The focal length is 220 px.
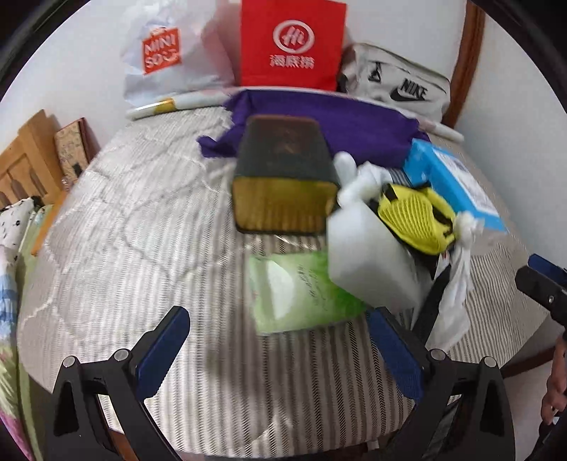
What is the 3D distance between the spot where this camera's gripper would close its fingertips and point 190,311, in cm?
6.9

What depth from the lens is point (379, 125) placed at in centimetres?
35.2

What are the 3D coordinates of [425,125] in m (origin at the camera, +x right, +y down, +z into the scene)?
(0.374, -0.312, 0.404)

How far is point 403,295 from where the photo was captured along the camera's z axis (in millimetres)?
134

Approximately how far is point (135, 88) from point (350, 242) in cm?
52.0

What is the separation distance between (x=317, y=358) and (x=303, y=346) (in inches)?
0.51

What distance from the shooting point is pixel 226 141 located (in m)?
0.231

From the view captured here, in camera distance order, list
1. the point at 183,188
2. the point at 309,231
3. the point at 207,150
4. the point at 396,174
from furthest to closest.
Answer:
the point at 396,174 → the point at 207,150 → the point at 183,188 → the point at 309,231

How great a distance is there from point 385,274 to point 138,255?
200 mm

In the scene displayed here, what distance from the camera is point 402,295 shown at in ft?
0.438

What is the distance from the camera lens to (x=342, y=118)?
1.176 feet

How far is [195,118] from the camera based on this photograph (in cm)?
33.7

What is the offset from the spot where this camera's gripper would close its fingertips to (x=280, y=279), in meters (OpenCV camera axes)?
(0.000, -0.014, 0.006)

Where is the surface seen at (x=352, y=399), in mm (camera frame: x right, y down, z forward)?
(50, 106, 118)

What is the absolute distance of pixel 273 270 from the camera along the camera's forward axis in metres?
0.139

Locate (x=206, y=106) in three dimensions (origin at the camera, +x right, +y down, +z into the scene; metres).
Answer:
(-0.152, -0.288, 0.362)

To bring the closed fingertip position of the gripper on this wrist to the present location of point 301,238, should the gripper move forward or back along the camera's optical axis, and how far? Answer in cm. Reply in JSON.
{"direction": "forward", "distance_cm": 6.1}

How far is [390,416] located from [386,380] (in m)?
0.031

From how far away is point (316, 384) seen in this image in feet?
0.408

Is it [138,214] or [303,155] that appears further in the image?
[138,214]

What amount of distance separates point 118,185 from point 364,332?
326 millimetres

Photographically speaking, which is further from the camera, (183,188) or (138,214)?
(183,188)

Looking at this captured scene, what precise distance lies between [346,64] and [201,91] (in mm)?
362

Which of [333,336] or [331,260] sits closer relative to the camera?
[331,260]

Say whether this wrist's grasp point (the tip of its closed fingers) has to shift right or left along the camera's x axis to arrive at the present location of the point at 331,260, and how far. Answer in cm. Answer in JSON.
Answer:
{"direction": "right", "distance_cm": 3.0}

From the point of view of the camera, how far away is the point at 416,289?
142 millimetres

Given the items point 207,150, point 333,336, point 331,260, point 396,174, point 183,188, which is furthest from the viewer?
point 396,174
